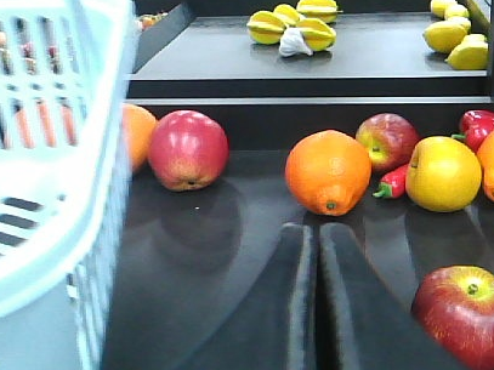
In this image, the apples sits on the gripper's right.
The approach-axis offset between the TCP and the apples is 9.2 in.
